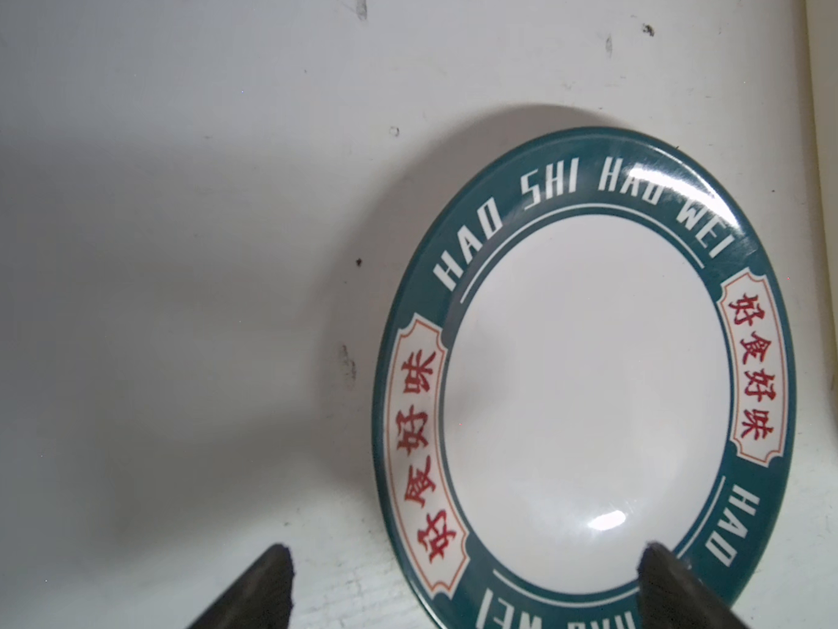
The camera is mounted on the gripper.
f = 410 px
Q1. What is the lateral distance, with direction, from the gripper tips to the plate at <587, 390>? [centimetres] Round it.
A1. right: 5 cm

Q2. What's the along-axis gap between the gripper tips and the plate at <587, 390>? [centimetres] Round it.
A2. 7 cm

